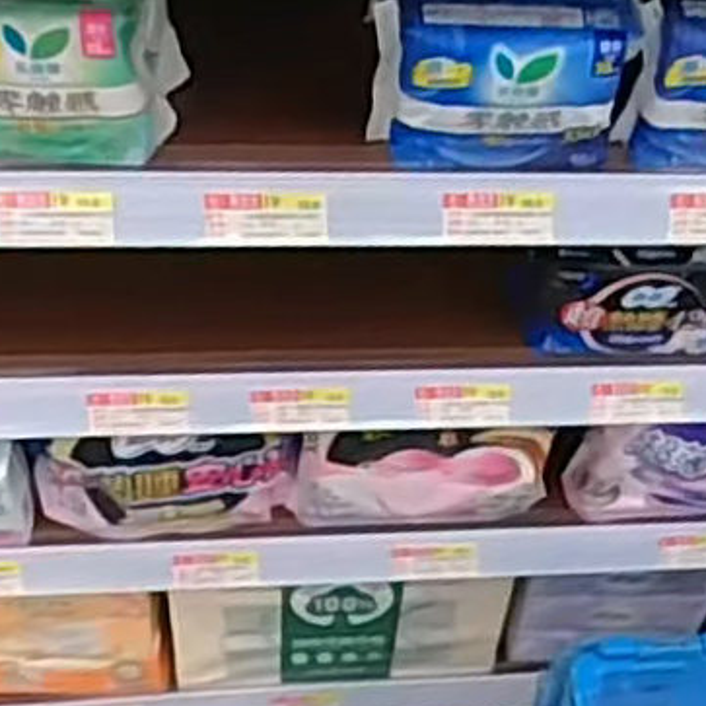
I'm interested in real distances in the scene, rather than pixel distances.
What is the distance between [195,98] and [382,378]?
215mm

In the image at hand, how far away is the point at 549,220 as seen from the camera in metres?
0.717

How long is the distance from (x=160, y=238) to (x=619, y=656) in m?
0.456

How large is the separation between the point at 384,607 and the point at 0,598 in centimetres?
30.5

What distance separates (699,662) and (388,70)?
0.507m

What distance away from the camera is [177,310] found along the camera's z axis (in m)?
0.890

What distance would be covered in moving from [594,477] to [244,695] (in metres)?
0.398

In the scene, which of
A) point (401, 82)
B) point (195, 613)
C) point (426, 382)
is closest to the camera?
point (401, 82)

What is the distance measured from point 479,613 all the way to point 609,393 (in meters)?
0.335

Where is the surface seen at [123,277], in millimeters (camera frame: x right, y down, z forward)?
(-156, -53, 889)

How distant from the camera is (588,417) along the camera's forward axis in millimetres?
860

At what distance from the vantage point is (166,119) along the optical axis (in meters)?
0.707

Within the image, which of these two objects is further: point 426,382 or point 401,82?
point 426,382

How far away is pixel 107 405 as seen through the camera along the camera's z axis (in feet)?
2.746

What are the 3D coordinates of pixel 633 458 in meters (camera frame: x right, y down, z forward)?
(0.203, 0.076, 0.918)

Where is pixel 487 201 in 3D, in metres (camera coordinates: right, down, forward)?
(0.076, -0.085, 0.712)

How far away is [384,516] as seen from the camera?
0.967 meters

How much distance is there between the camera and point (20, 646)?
1.103 meters

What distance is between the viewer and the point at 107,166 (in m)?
0.694

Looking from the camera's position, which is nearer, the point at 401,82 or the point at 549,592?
the point at 401,82

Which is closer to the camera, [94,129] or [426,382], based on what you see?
[94,129]

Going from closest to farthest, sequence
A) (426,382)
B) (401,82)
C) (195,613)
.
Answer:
(401,82), (426,382), (195,613)

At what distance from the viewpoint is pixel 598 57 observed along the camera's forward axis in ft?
2.109
